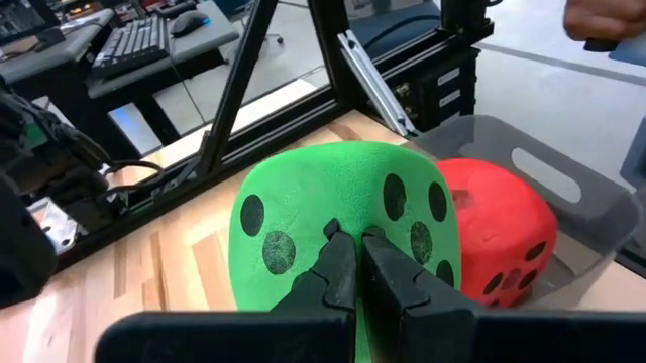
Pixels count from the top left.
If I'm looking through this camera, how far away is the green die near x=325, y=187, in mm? 112 millimeters from the camera.
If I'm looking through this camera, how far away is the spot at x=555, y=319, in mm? 35 millimeters from the camera.
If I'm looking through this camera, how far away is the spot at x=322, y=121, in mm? 463 millimeters from the camera.
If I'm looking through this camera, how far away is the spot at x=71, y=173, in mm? 348 millimeters from the camera.
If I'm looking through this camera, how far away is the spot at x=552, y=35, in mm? 1858 millimeters from the camera.
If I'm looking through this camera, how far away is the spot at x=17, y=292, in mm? 163 millimeters from the camera.
